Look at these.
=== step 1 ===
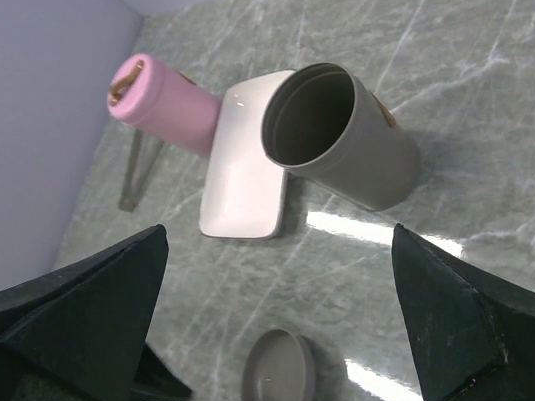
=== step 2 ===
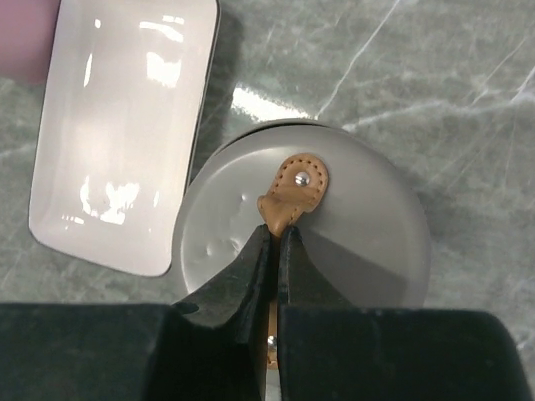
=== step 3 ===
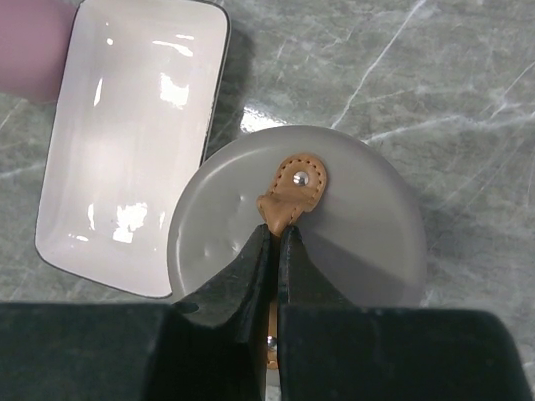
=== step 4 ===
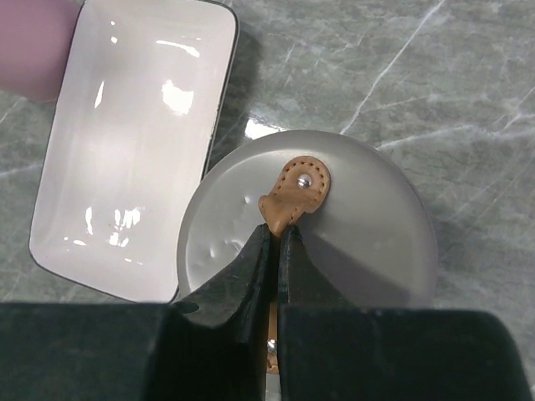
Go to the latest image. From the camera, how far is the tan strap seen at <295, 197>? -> 14.2 centimetres
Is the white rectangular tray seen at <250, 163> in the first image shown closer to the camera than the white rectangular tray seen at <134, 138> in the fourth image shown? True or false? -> false
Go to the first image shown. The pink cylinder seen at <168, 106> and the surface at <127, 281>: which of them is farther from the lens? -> the pink cylinder seen at <168, 106>
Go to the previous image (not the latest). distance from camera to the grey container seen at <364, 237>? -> 14.4 centimetres
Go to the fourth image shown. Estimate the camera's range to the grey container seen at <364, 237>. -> 14.2 centimetres
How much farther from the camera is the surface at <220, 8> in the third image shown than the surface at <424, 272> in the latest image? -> 17.5 centimetres
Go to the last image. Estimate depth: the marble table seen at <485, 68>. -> 27.6 centimetres
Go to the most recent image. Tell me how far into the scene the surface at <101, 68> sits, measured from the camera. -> 34.7 centimetres
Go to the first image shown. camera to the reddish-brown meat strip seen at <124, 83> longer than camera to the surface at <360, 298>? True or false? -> true
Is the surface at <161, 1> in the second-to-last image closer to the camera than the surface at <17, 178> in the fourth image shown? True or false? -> true
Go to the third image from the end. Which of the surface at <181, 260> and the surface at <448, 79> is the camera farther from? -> the surface at <448, 79>
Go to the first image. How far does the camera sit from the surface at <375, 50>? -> 51.2 centimetres
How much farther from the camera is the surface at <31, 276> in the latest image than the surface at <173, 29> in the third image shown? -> 6.5 centimetres
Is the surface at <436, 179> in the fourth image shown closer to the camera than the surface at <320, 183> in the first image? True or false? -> true
